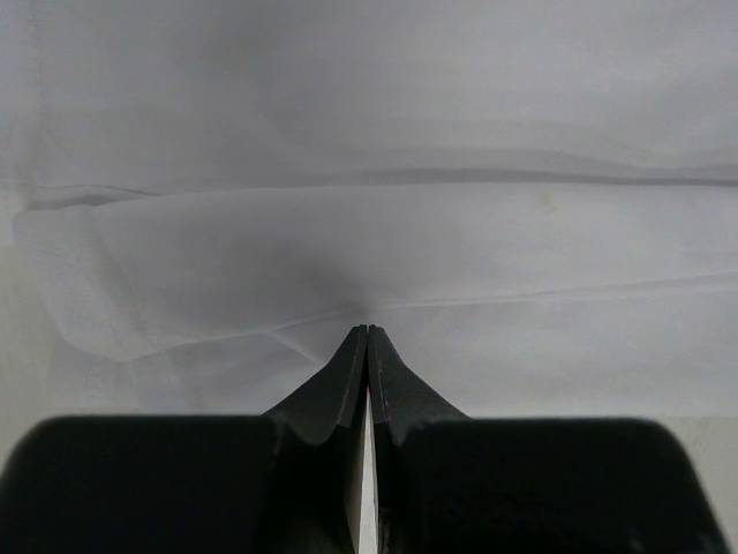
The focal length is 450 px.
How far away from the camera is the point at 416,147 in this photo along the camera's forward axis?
147 mm

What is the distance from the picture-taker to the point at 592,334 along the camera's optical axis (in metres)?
0.172

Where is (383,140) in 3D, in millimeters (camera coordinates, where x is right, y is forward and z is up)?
(4, 145, 46)

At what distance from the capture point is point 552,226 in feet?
0.518

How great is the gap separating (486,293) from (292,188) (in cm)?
7.7

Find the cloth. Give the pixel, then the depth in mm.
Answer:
[379, 244], 155 mm

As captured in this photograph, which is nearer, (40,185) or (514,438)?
(514,438)

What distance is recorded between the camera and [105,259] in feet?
0.493

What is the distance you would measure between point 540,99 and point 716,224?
82 mm

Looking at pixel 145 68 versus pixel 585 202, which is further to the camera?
pixel 585 202

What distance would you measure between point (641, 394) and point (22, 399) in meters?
0.240

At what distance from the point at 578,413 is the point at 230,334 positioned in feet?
0.465

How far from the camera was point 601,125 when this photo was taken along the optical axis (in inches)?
5.85

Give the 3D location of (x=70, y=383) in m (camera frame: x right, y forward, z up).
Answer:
(-0.110, 0.164, -0.036)

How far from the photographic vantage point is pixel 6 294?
15.2 centimetres

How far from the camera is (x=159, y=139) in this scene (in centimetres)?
14.0

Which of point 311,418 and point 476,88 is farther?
point 476,88

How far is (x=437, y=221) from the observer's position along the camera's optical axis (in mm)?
154
